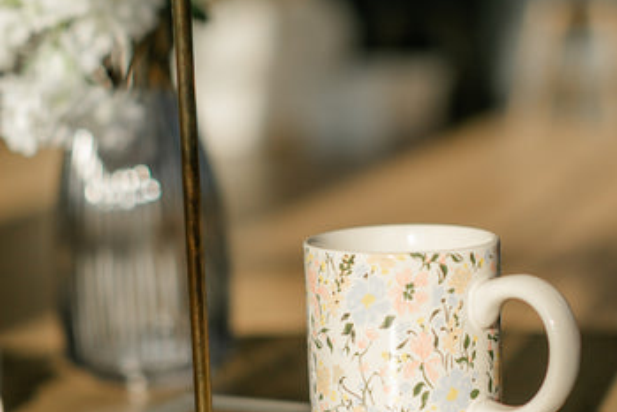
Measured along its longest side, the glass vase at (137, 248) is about 182mm.
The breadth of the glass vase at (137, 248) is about 103mm.
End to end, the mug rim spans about 93mm.
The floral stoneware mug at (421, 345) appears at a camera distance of 839mm.
